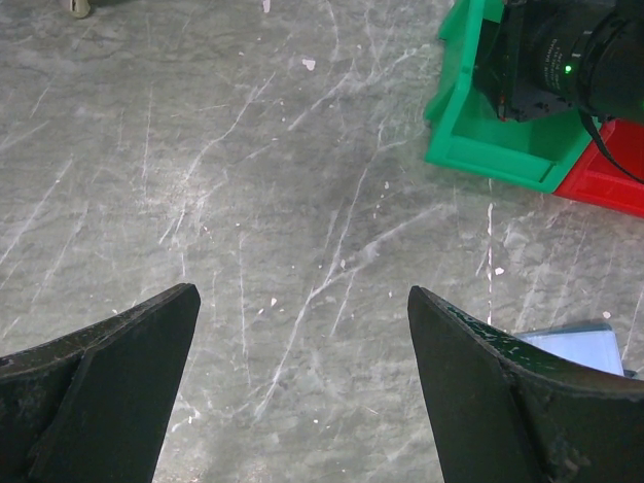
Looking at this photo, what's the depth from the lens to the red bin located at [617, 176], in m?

0.348 m.

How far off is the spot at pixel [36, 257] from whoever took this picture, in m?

0.317 m.

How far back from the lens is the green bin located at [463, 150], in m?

0.344 m.

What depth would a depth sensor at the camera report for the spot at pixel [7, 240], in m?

0.316 m.

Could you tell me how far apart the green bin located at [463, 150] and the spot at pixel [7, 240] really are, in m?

0.381 m.

